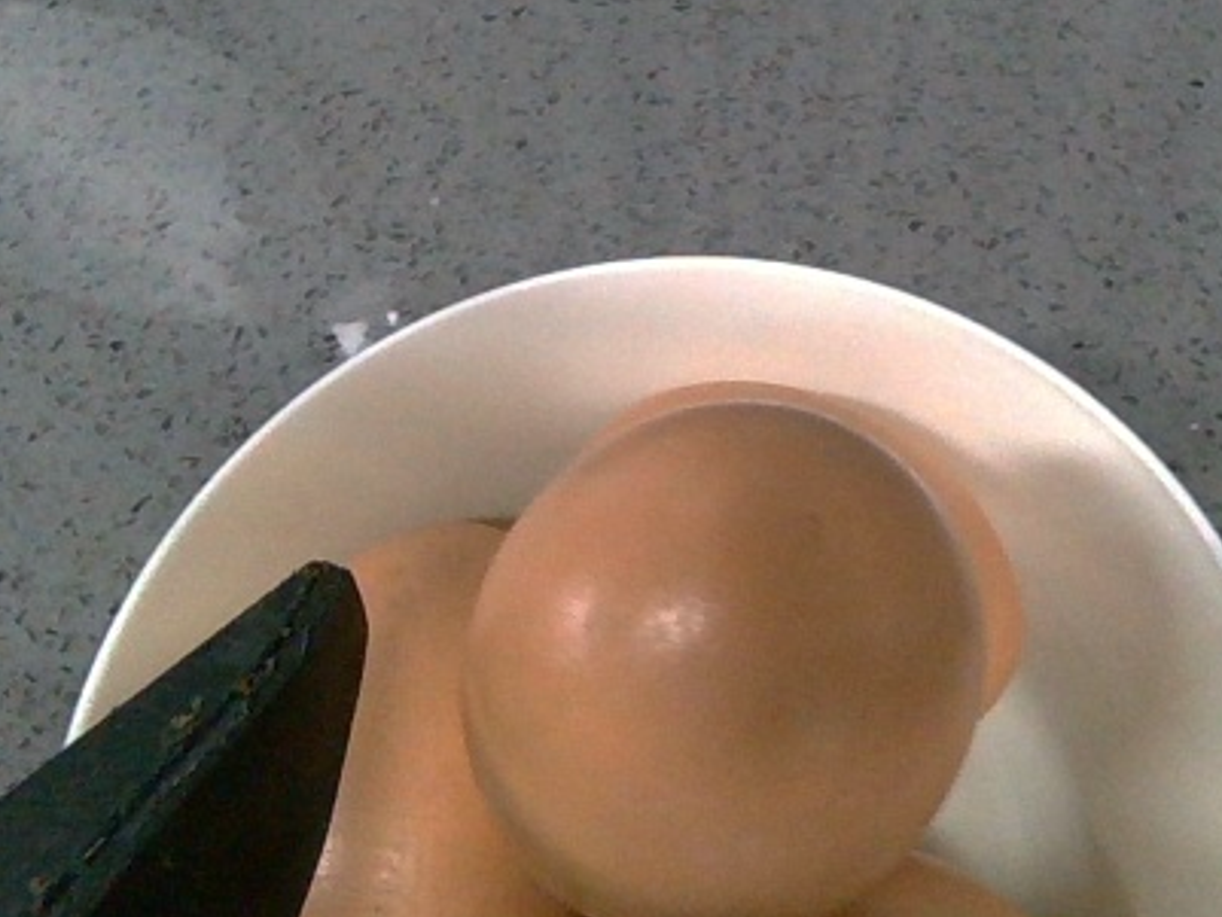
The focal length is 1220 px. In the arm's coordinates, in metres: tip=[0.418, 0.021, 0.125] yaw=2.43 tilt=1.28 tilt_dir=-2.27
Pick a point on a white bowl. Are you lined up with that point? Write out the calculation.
White bowl: pixel (1138, 790)
Spot straight below the gripper: (826, 598)
Error right in the image ≈ 0.035 m
Error up in the image ≈ 0.000 m
Image right, in the arm's axes = (cos(yaw), sin(yaw)) = (cos(2.43), sin(2.43)) = (-0.757, 0.653)
Image up, in the arm's axes = (-sin(yaw), cos(yaw)) = (-0.653, -0.757)
Move = error right × image right + error up × image up = 0.035 × (-0.757, 0.653) + 0.000 × (-0.653, -0.757) = (-0.026, 0.023) m
Target = tip + move = (0.418, 0.021) + (-0.026, 0.023) = (0.392, 0.044) m
Length of the move = √((-0.026)² + 0.023²) = 0.035 m
Lined up (within 0.02 m)? 0.035 ≥ 0.02, so no
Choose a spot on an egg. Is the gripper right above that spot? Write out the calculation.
Egg: pixel (723, 647)
Spot straight below the gripper: (826, 598)
Error right in the image ≈ -0.007 m
Error up in the image ≈ -0.012 m
Image right, in the arm's axes = (cos(yaw), sin(yaw)) = (cos(2.43), sin(2.43)) = (-0.757, 0.653)
Image up, in the arm's axes = (-sin(yaw), cos(yaw)) = (-0.653, -0.757)
Move = error right × image right + error up × image up = -0.007 × (-0.757, 0.653) + (-0.012) × (-0.653, -0.757) = (0.013, 0.005) m
Target = tip + move = (0.418, 0.021) + (0.013, 0.005) = (0.431, 0.026) m
Length of the move = √(0.013² + 0.005²) = 0.014 m
Lined up (within 0.02 m)? 0.014 < 0.02, so yes
